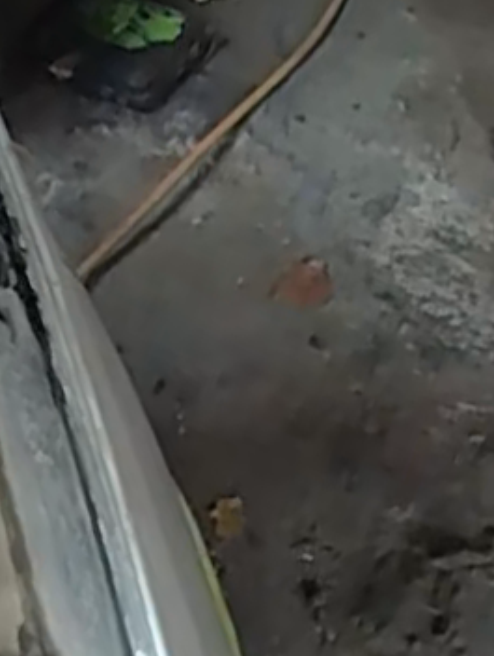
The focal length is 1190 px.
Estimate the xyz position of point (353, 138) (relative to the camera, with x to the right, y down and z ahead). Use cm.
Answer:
(8.1, -14.6, 91.7)

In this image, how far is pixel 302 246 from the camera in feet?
2.834

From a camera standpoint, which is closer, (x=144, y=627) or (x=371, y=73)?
(x=144, y=627)

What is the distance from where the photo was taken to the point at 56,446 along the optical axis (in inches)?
7.32

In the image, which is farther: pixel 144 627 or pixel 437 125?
pixel 437 125

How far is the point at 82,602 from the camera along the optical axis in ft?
0.594

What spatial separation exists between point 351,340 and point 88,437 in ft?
2.118

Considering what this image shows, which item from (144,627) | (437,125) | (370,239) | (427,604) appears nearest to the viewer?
(144,627)

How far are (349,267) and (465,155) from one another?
6.33 inches

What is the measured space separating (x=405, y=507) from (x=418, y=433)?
2.17 inches

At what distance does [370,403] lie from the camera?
785mm

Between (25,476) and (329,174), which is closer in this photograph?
(25,476)

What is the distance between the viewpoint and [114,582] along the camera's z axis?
177 millimetres

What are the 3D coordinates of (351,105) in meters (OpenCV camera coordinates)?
(0.082, -0.175, 0.935)

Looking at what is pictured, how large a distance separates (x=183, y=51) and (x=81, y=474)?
77.9 cm

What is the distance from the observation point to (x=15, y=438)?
0.625ft

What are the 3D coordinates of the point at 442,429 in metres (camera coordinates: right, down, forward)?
(0.124, 0.064, 0.768)

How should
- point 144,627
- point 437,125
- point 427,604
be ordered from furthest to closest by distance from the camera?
point 437,125 > point 427,604 > point 144,627

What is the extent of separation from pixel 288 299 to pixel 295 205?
8.3 cm

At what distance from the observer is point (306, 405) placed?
0.787m

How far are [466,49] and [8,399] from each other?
876 mm

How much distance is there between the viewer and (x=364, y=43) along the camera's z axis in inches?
38.63

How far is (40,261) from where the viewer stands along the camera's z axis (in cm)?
18.9
